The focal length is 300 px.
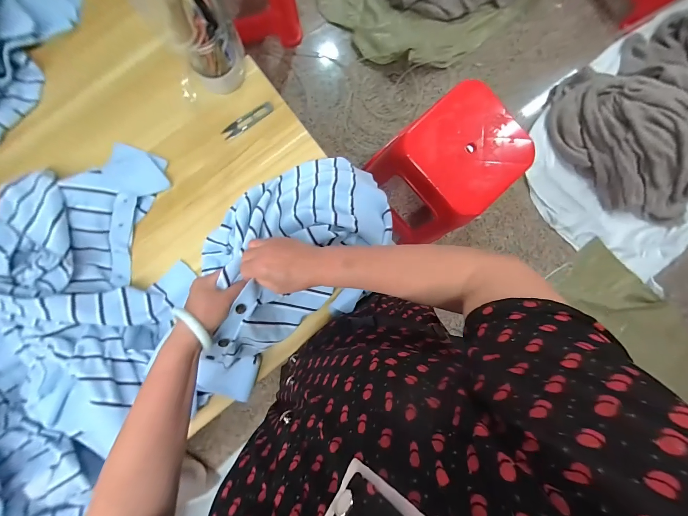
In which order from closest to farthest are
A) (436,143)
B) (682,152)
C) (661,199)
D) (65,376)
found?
1. (65,376)
2. (436,143)
3. (682,152)
4. (661,199)

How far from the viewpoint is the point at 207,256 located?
0.528 meters

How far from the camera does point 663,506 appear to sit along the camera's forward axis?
9.6 cm

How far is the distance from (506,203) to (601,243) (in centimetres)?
46.3

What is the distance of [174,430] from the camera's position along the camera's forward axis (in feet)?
1.041

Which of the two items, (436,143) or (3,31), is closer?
(3,31)

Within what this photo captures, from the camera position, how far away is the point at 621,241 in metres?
1.389

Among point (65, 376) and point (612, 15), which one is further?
point (612, 15)

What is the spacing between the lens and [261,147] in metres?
0.552

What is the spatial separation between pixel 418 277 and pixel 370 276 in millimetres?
54

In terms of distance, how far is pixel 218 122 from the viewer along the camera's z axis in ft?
1.788

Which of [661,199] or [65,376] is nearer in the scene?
[65,376]

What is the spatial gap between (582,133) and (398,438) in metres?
1.658

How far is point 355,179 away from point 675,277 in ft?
6.125

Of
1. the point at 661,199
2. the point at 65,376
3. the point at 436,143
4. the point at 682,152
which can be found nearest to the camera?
the point at 65,376

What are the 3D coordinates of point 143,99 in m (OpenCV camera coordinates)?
(-0.358, -0.284, 0.531)

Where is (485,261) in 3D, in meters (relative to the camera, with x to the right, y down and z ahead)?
(0.130, 0.003, 0.273)

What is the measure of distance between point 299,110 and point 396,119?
0.419m

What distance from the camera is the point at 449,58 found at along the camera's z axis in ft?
4.209

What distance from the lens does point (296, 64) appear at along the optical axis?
1281 millimetres

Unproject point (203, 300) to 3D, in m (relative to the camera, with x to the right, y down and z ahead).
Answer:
(-0.180, 0.055, 0.380)

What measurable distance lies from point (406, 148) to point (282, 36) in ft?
2.524

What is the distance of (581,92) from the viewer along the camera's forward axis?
1.314m
